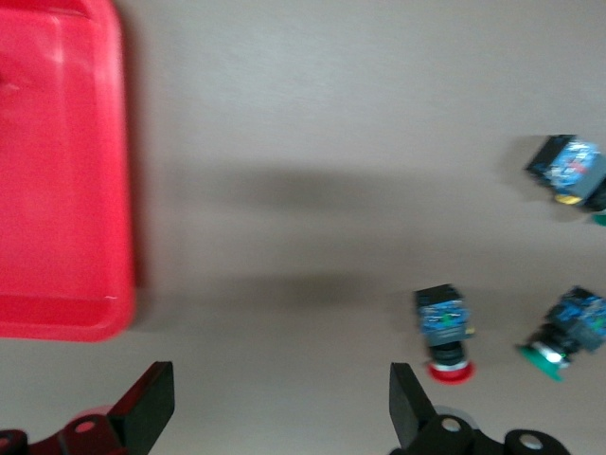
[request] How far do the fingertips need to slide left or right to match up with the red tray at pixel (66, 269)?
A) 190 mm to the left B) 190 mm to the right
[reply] A)
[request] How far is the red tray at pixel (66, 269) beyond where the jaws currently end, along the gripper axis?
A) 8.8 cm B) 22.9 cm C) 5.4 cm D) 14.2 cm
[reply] D)
